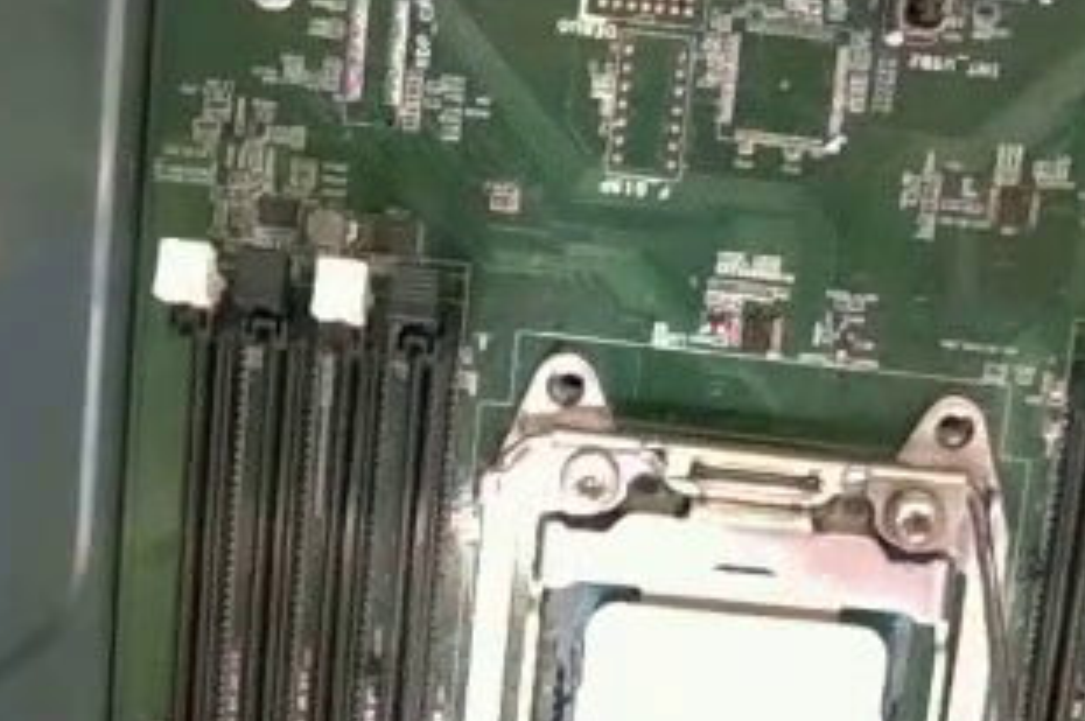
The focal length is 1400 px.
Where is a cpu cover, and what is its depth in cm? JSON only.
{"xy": [747, 491], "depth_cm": 19.5}
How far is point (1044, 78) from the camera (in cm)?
19.5
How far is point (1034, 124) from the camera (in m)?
0.195
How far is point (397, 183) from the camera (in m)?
0.195
